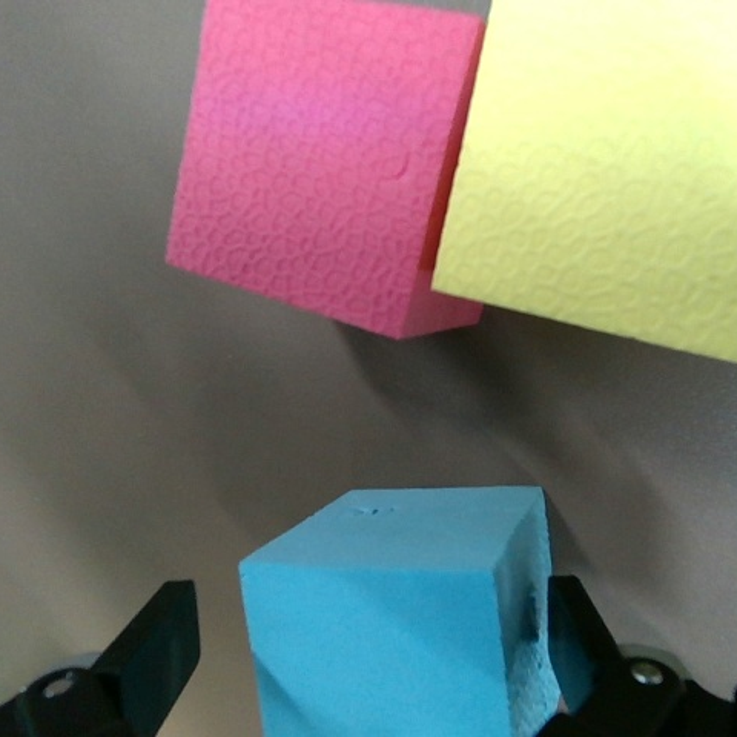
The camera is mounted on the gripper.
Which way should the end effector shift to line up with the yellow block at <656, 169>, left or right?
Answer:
Right
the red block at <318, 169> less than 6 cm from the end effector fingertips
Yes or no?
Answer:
No
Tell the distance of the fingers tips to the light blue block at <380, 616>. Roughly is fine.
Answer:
2 in
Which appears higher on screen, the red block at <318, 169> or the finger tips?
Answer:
The red block at <318, 169>
